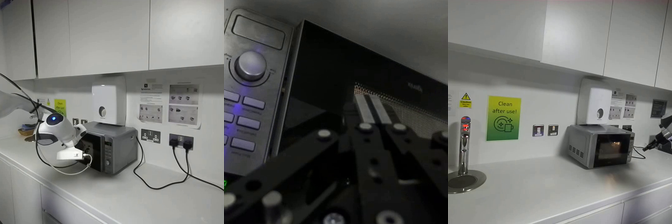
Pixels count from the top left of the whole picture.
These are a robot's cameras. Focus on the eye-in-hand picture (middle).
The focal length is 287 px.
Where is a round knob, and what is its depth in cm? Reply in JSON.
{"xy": [251, 65], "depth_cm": 30.1}
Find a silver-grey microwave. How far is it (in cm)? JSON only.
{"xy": [335, 67], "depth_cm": 33.9}
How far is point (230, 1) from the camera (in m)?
0.35
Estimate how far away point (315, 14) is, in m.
0.35
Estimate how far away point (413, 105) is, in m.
0.37
